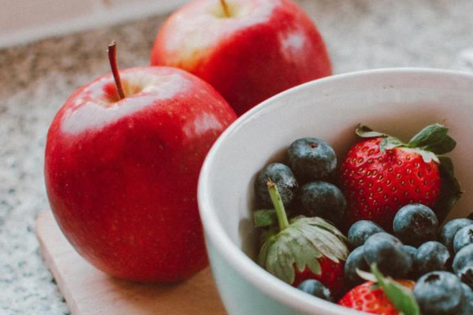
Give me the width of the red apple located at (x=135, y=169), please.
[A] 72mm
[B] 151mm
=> A
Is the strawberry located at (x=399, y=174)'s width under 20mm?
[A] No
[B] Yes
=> A
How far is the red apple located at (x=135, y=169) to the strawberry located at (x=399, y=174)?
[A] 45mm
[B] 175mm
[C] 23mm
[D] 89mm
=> D
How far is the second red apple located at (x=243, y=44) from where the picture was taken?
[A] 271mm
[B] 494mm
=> B
